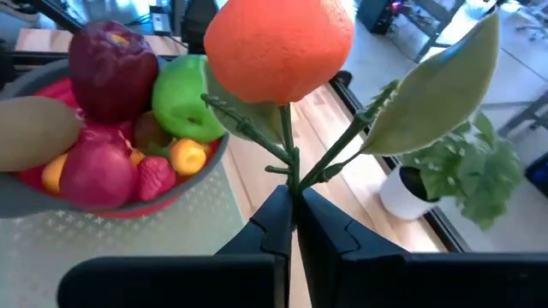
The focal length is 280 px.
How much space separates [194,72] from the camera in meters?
0.233

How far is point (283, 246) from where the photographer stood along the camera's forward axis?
6.2 centimetres

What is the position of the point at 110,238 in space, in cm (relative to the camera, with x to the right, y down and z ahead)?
(-15.5, 8.2, 26.5)

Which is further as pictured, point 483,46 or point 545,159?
point 545,159

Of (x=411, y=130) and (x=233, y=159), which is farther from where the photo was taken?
(x=233, y=159)

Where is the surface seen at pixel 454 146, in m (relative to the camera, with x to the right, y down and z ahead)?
(0.262, -0.008, 0.396)

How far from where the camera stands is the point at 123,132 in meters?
0.259

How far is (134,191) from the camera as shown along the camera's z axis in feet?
0.665

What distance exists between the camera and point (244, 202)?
1.587ft

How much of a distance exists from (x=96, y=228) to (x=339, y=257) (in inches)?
11.07

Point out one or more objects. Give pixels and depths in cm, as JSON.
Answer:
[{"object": "leaf", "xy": [437, 86], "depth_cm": 8.9}]

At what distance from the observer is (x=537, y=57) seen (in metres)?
3.815

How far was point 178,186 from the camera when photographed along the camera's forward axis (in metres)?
0.228

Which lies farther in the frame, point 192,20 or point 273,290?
point 192,20

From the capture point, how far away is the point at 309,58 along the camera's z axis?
0.272 ft

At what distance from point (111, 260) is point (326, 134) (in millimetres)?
642

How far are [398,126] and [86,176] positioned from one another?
0.181m

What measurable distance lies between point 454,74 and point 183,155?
0.646ft
